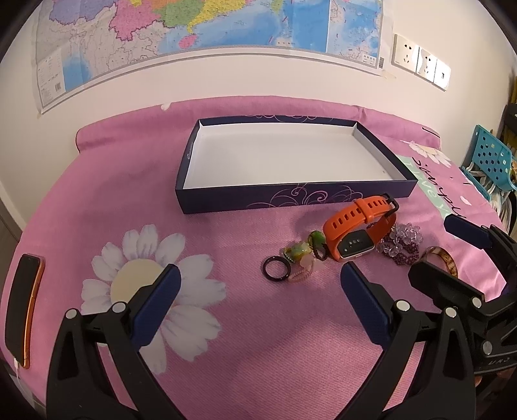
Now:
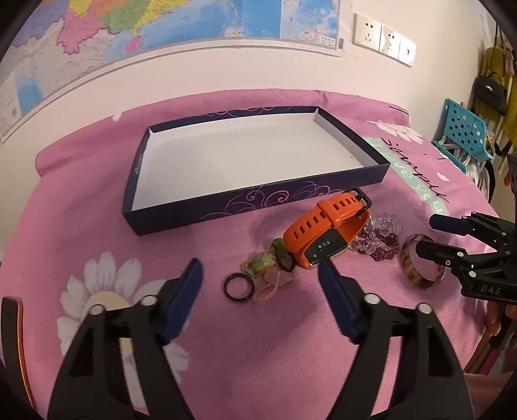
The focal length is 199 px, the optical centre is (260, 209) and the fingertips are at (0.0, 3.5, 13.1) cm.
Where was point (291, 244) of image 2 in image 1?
[329, 232]
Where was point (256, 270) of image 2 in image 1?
[294, 255]
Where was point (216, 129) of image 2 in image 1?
[263, 131]
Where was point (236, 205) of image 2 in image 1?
[281, 198]
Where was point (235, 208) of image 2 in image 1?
[279, 201]
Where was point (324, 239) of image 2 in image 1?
[354, 237]
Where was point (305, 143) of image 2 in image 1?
[343, 153]
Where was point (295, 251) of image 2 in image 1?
[331, 240]
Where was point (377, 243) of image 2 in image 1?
[399, 248]
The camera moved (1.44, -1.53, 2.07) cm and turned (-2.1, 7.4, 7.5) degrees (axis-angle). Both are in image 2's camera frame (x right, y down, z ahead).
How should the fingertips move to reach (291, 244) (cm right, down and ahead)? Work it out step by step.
Match in image 1: (329, 232)
Lens distortion: small
Corrected for the turn = (329, 232) rotated by (2.1, -7.4, -7.5) degrees = (303, 217)
Parallax in y = 217 − 244 = -27 px
Pixels from centre = 217 − 209 = 8 px
Depth = (focal length × move down − pixels from centre × move ahead) ÷ parallax = (199 × (-1.53) − 8 × 2.07) ÷ (-27) = (-304.47 − 16.56) ÷ (-27) = -321.03 ÷ (-27) = 11.9 cm
Right of the camera = (x − centre x) × depth ÷ focal length = (291 − 260) × 11.9 ÷ 199 = 1.9 cm
Down from the camera = (y − centre y) × depth ÷ focal length = (244 − 209) × 11.9 ÷ 199 = 2.1 cm
Offset = (right, down, depth) − fingertips = (1.9, 2.1, 11.9) − (0.0, 3.5, 13.1) = (1.9, -1.4, -1.2) cm
Between the fingers? maybe
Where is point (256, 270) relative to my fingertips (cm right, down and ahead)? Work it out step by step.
Match in image 1: (294, 255)
Lens distortion: too large to triangulate
Estimated depth ≈ 13.9 cm
Right of the camera ≈ -0.3 cm
Down from the camera ≈ 4.5 cm
Offset = (right, down, depth) − fingertips = (-0.3, 4.5, 13.9) − (0.0, 3.5, 13.1) = (-0.3, 1.0, 0.8) cm
Between the fingers? maybe
